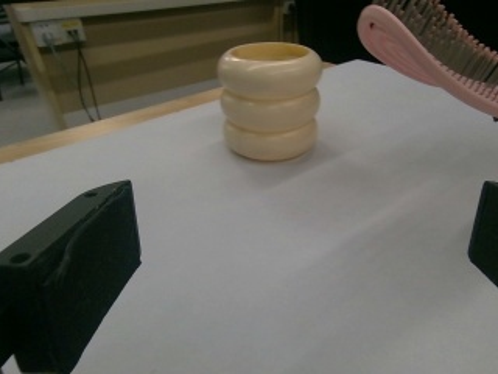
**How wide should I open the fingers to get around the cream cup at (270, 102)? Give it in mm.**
97 mm.

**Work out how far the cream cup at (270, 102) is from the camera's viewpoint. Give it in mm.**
313 mm.

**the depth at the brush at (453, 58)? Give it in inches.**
7.6 in.

